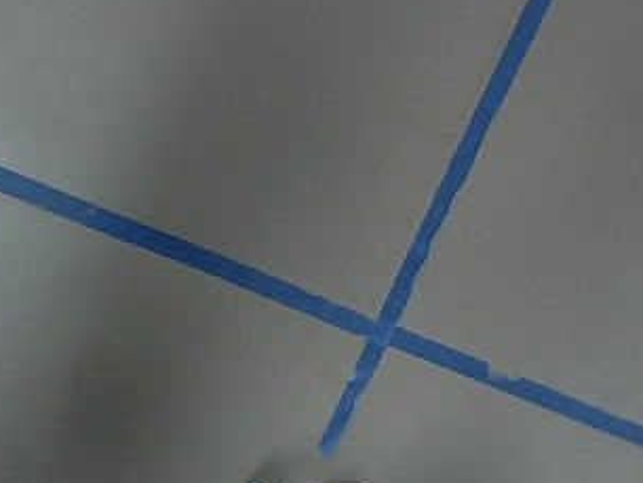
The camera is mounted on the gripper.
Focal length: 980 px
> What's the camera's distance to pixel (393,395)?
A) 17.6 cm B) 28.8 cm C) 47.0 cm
C
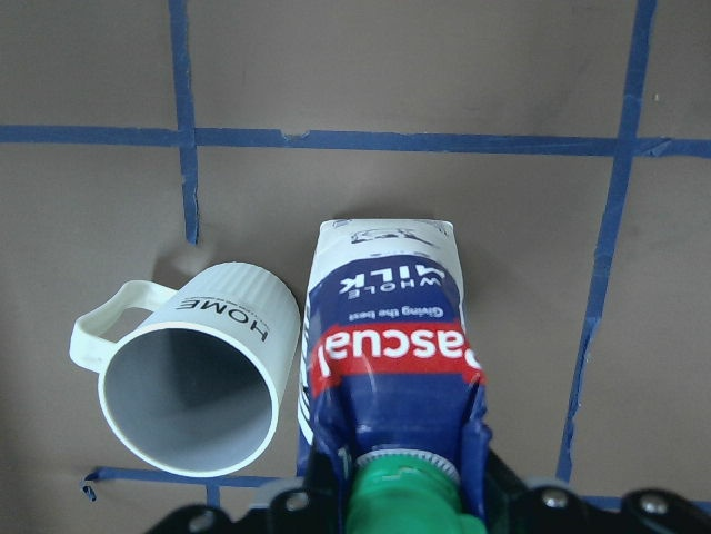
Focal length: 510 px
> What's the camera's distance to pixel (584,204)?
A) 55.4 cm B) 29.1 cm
B
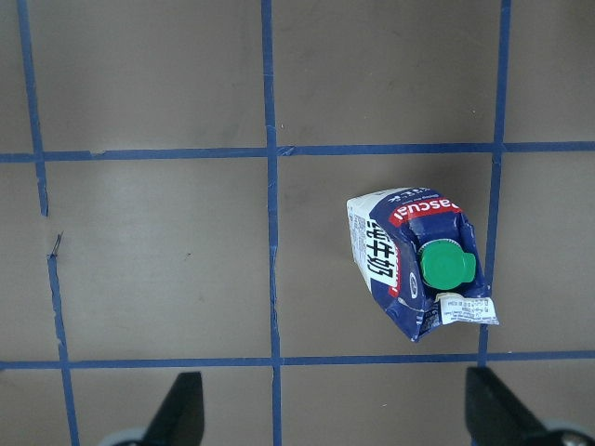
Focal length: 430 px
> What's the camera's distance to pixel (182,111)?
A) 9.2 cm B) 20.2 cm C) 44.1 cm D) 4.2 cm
C
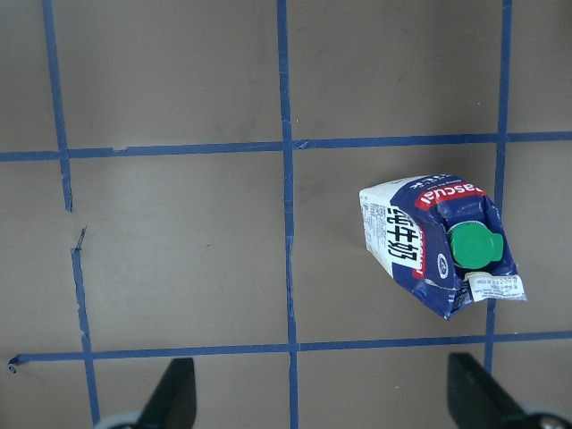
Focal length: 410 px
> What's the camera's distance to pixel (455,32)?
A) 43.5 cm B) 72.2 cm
A
